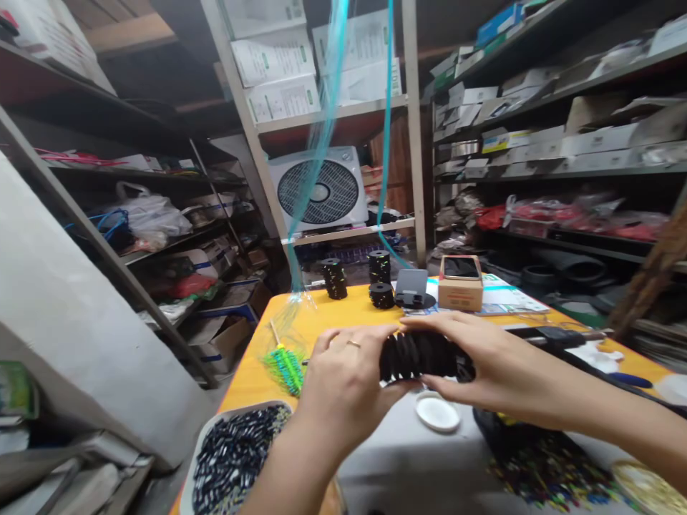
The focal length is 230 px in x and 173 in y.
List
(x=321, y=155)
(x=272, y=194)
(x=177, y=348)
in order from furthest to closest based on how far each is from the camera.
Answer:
(x=177, y=348) > (x=272, y=194) > (x=321, y=155)

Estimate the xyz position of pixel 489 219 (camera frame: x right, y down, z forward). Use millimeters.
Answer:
(888, -315, 1554)

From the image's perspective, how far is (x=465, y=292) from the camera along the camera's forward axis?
53.4 centimetres

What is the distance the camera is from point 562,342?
25.6cm

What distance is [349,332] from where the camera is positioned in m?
0.25

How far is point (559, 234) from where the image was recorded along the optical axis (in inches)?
50.20

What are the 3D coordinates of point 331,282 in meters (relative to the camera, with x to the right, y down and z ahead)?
(-0.037, 0.095, 0.648)

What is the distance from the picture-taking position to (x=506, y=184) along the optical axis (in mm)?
1426

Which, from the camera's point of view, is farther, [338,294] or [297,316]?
[338,294]

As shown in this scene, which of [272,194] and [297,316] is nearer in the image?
[297,316]

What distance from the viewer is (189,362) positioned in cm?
94.6

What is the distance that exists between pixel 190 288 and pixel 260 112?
3.448ft

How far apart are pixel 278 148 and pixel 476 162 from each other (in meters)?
1.32

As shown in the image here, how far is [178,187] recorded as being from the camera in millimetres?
1863

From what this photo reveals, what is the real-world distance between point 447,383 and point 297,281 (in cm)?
56.2

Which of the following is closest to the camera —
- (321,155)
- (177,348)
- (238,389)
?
(238,389)

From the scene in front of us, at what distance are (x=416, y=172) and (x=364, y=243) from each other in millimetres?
453

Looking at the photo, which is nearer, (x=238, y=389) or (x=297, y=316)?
(x=238, y=389)

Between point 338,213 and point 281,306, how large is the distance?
447mm

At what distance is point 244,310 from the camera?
1264 millimetres

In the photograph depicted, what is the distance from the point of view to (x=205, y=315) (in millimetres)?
1277

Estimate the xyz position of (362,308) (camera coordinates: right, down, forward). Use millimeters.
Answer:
(46, 179, 617)

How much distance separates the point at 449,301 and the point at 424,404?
0.30 metres
